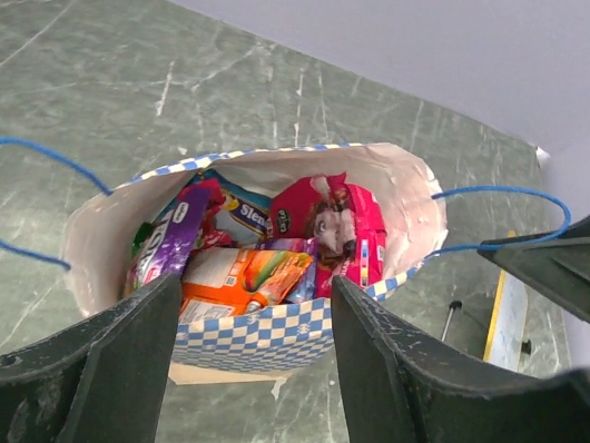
When you look at this picture and think about how far things are from the camera, which would you say is nearer, the point at 564,228 or the point at 156,163?
The point at 564,228
Say which is more distant from the camera: the point at 353,187 or the point at 45,187.
The point at 45,187
I want to know how far the point at 182,199 is from the point at 45,187. Use mm.
227 mm
Let me know the depth of the point at 149,308. Use mm.
113 mm
